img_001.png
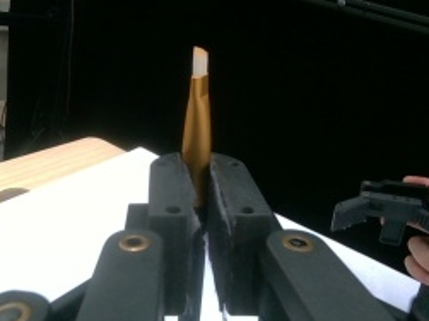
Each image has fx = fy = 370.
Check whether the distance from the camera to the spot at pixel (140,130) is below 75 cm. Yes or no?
no

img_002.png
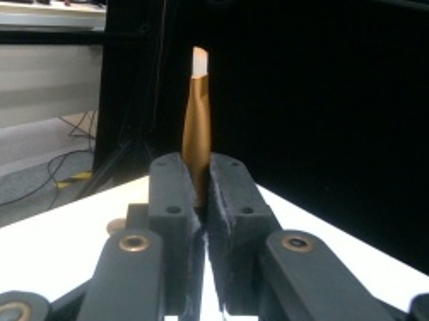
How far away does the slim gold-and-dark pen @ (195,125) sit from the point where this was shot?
10.6 cm

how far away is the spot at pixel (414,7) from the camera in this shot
102.6 cm

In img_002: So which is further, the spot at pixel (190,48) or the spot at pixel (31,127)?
the spot at pixel (31,127)

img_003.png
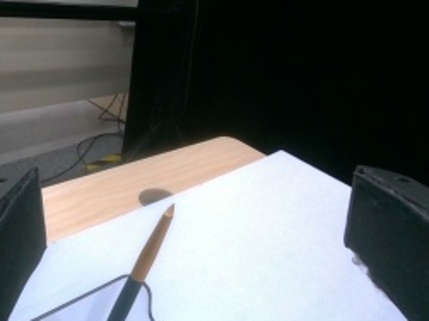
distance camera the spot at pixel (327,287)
36.0 cm

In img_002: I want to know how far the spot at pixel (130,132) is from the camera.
155.1 cm

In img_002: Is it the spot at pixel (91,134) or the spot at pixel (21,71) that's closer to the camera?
the spot at pixel (21,71)

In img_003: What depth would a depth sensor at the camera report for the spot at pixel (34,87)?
145.3 cm

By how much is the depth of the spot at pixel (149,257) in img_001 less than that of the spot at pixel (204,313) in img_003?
22.8 cm

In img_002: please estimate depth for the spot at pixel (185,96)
147.9 cm

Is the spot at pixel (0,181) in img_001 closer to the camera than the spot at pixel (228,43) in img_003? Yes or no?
yes

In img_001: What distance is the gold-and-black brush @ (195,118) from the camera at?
10.6 cm

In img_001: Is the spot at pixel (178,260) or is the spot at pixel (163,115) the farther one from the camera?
the spot at pixel (163,115)

